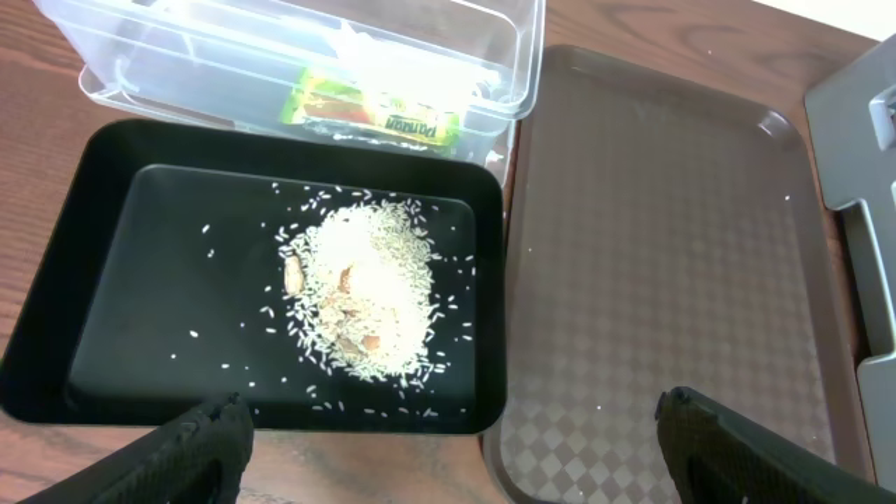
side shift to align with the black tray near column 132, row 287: Left: 0.206 m
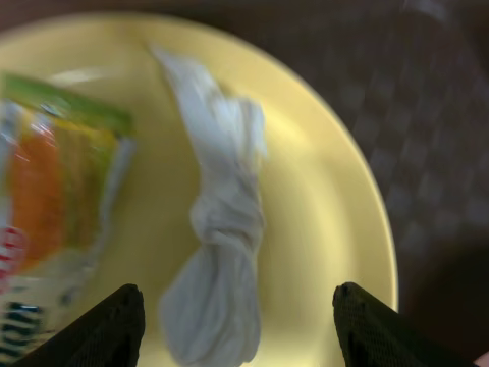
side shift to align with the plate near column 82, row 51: Left: 0.057 m
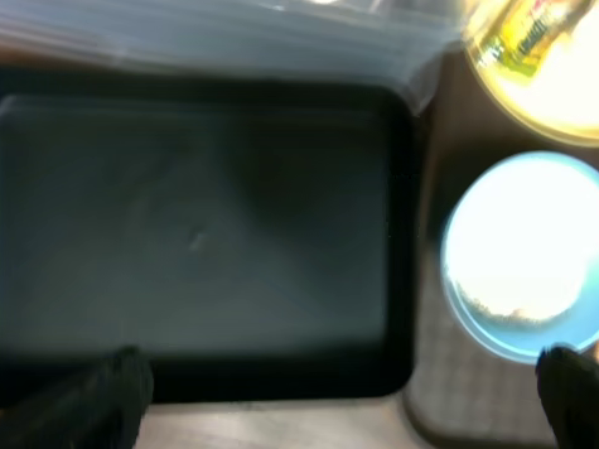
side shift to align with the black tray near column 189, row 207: Left: 0.097 m
